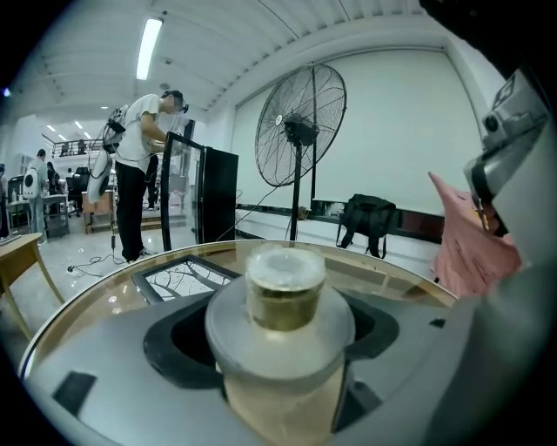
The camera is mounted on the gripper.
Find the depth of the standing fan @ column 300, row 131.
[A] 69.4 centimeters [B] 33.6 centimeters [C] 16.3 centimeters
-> A
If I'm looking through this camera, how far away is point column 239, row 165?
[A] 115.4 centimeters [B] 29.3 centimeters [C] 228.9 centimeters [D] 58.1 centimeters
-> C
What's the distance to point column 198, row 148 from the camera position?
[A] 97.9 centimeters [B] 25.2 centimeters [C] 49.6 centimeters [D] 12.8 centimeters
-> A
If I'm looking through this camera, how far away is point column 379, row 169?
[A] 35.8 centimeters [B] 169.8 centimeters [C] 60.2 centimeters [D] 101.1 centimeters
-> D
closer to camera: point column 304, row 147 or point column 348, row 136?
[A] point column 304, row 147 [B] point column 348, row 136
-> A
